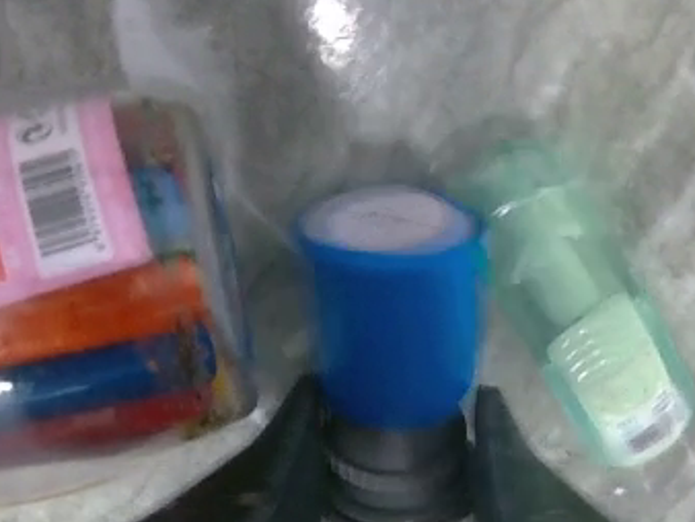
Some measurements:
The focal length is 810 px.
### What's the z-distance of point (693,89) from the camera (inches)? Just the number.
5.5

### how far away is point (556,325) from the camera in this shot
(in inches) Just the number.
5.8

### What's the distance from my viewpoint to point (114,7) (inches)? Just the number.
4.5

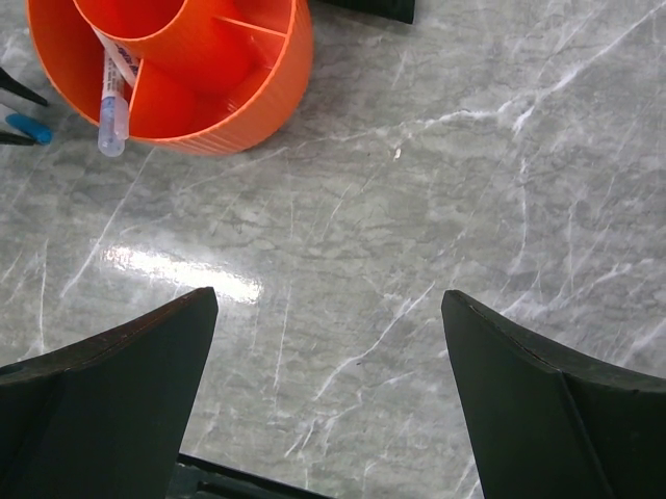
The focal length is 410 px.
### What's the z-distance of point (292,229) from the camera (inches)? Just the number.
12.4

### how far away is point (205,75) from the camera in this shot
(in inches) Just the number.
9.7

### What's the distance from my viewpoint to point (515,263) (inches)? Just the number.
11.9

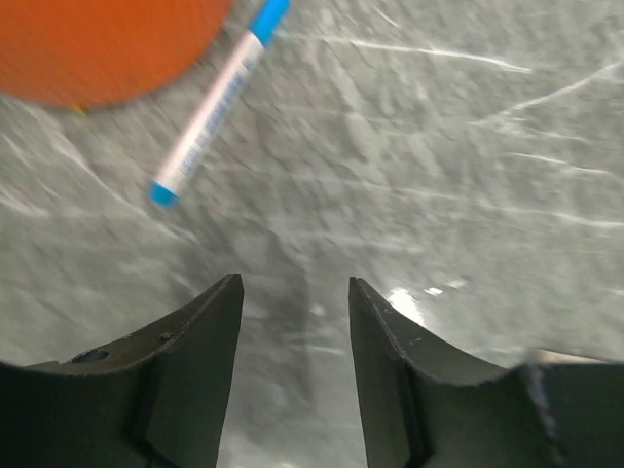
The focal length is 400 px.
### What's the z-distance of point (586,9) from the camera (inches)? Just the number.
9.0

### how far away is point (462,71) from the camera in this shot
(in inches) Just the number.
8.5

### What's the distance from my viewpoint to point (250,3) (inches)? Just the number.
8.2

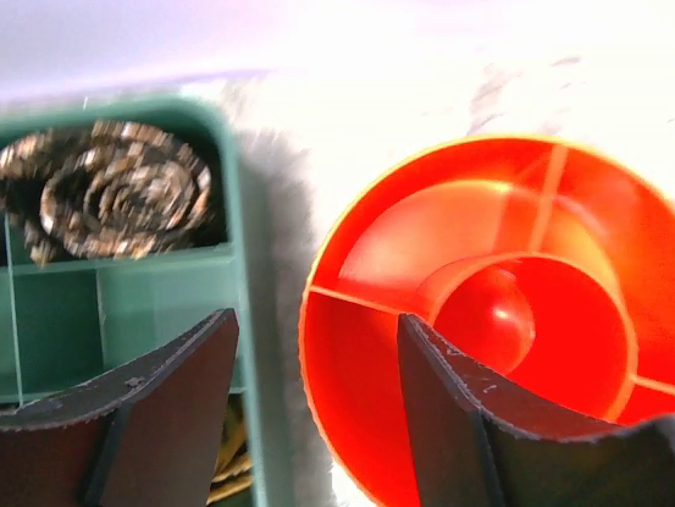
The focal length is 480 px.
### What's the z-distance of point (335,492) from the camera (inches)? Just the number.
10.5

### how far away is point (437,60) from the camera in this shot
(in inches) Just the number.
10.5

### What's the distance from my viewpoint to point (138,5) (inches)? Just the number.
11.4

